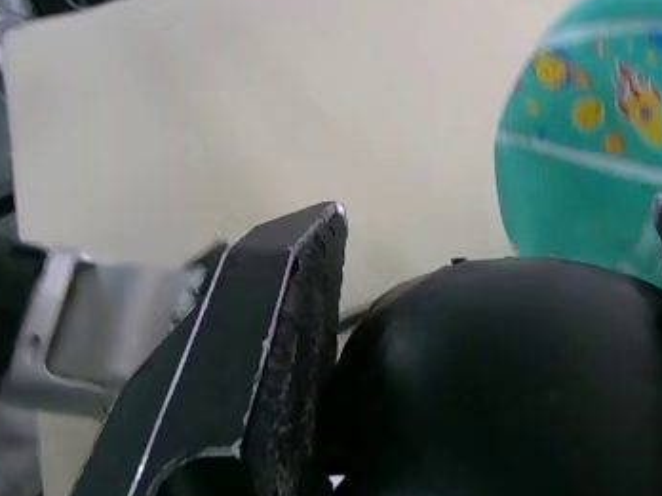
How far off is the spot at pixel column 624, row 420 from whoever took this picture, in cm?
approximately 6.9 centimeters
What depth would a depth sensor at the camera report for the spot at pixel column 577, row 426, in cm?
approximately 6.8 centimeters
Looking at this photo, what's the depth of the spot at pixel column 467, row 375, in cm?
approximately 7.3 centimeters
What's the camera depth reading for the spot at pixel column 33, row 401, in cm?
approximately 29.4 centimeters
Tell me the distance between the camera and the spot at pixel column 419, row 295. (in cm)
approximately 8.6 centimeters
